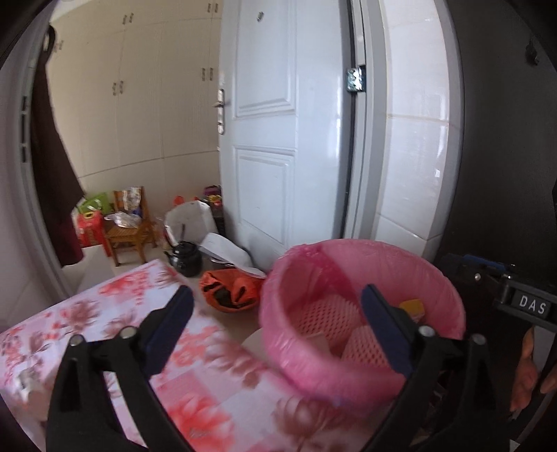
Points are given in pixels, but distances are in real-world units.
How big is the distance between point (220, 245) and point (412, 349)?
1.079 m

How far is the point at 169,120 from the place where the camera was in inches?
60.76

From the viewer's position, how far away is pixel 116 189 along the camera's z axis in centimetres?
155.1

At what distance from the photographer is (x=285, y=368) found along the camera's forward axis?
151 mm

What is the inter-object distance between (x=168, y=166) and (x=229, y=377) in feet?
6.342

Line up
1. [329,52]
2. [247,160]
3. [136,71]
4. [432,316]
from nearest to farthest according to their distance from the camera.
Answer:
[432,316] < [329,52] < [247,160] < [136,71]

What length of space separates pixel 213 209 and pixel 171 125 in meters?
0.908

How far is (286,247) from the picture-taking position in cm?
99.9

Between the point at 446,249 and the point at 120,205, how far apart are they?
1.950 meters

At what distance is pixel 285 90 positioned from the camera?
0.712 m

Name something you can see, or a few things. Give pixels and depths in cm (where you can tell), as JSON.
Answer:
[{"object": "pink bag", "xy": [313, 376], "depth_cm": 13.9}, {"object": "black kettle", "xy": [185, 257], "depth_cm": 125.6}, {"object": "white door", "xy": [272, 138], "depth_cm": 86.4}, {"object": "yellow sponge", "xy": [413, 308], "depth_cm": 24.4}, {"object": "wooden chair", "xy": [129, 232], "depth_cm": 128.4}, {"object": "floral-cloth table", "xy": [104, 334]}]

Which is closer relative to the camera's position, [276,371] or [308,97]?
[276,371]

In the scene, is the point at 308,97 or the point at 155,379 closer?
the point at 155,379

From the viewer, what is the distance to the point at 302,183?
80.0 centimetres

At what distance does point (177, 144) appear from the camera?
5.464 feet

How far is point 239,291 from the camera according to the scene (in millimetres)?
981

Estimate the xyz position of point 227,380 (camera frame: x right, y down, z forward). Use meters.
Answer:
(-0.053, 0.161, 0.181)

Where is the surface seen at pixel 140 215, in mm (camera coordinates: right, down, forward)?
(-1049, -105, 1400)
